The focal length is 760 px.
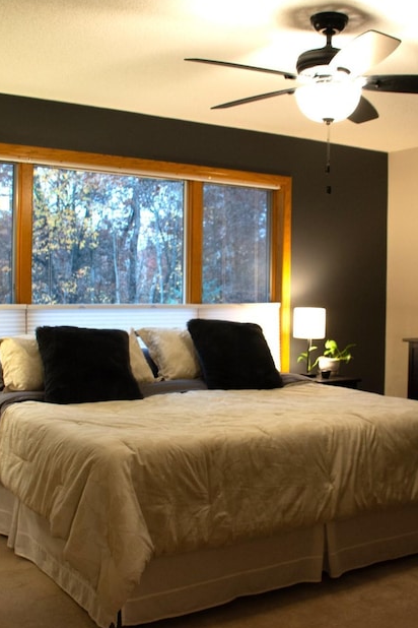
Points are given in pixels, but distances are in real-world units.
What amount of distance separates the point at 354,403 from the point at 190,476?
4.20 feet

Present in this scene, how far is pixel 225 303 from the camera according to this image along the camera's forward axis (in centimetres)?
580

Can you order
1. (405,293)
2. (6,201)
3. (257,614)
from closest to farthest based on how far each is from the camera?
1. (257,614)
2. (6,201)
3. (405,293)

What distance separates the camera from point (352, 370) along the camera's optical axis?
253 inches

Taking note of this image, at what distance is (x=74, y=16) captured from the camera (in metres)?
3.44

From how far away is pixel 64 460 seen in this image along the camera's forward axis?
3074mm

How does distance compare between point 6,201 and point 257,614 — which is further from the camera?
point 6,201

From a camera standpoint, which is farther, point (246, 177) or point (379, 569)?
point (246, 177)

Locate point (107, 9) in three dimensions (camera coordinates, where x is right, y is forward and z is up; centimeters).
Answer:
(-44, 331, 131)

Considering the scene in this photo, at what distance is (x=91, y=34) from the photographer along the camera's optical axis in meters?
3.66

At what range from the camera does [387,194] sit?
657 cm

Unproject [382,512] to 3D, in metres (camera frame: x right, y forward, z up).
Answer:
(0.81, 3.52, -0.92)

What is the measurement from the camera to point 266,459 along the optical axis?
10.3 feet

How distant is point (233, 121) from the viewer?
552 centimetres

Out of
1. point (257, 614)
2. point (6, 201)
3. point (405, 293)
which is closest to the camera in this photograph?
point (257, 614)

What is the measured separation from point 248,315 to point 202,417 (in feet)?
7.74

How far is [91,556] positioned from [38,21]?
7.74 feet

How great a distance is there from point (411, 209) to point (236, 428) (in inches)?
147

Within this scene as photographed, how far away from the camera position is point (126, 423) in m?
3.39

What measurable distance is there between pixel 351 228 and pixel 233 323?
6.57 feet

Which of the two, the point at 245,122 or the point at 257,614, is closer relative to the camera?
the point at 257,614

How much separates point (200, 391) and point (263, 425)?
40.9 inches

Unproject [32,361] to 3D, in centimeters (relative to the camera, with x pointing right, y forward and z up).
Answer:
(-97, 426, -26)
